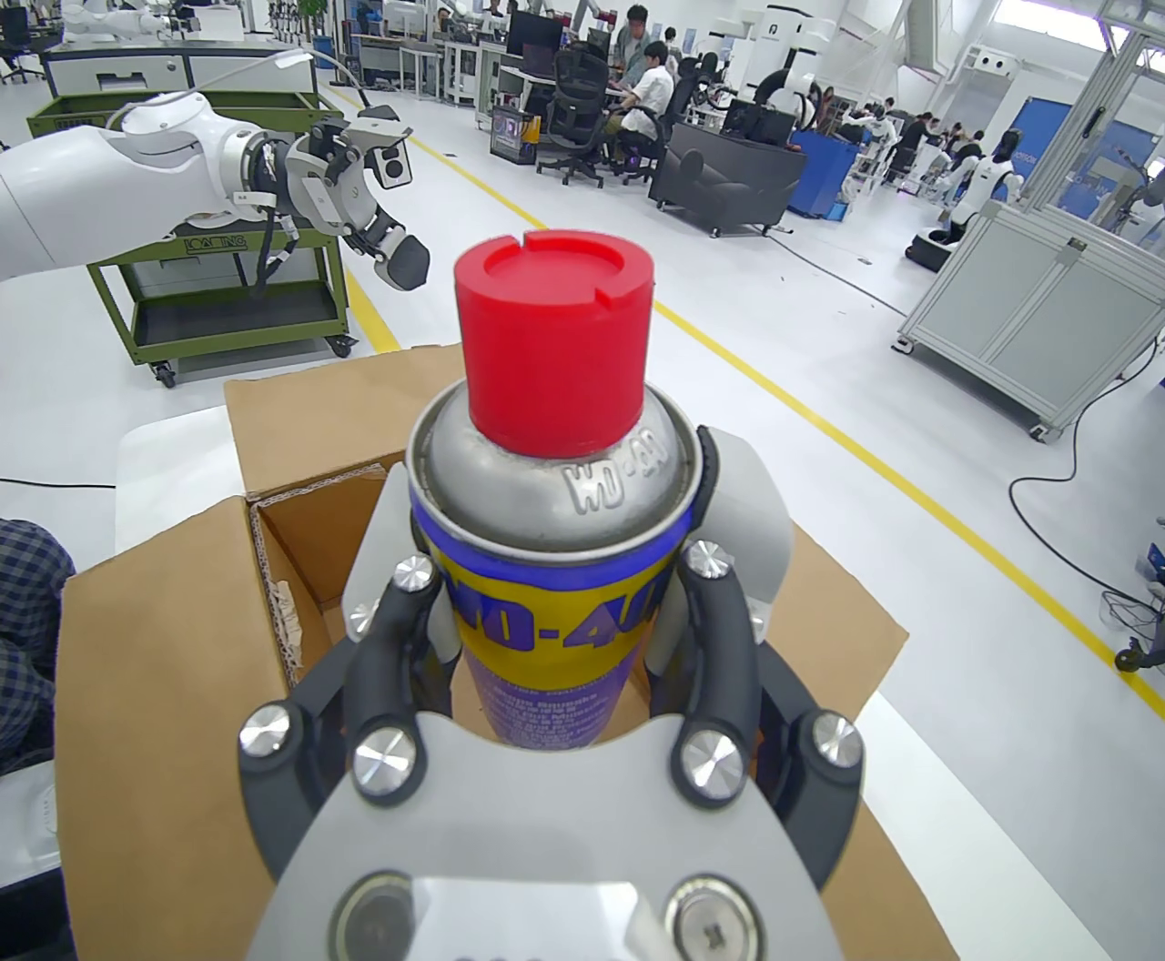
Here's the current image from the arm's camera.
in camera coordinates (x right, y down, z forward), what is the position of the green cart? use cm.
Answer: (-113.2, -55.8, 143.1)
